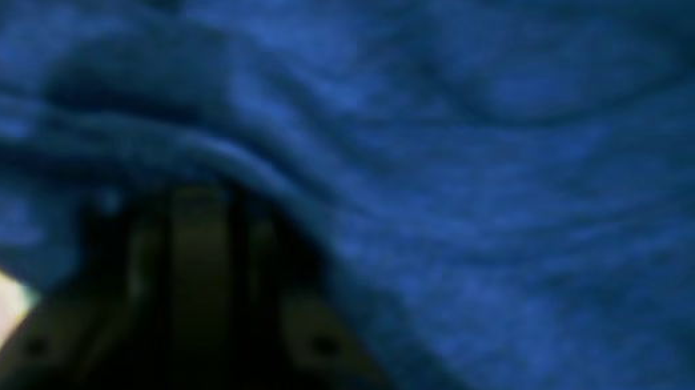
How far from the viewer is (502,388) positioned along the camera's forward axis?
148mm

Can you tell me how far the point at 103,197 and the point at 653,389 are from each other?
0.114 metres

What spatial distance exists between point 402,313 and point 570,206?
3.7 centimetres

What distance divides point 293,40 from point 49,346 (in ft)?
0.256

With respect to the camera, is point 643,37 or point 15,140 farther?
point 643,37

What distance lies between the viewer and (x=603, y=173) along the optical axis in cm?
15.1

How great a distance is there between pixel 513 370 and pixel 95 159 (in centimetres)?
9.1

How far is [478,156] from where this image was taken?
14.6cm

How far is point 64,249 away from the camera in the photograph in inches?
4.94

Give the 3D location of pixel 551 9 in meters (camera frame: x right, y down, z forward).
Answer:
(0.037, -0.034, 0.151)

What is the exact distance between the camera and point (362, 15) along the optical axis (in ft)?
0.467

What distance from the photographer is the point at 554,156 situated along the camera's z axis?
14.9 centimetres

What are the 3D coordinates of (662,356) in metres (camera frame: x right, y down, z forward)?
(0.061, 0.033, 0.155)

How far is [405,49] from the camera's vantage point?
0.144 metres

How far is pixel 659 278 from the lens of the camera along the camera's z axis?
154mm

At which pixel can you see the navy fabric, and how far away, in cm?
(533, 196), 14.8 cm
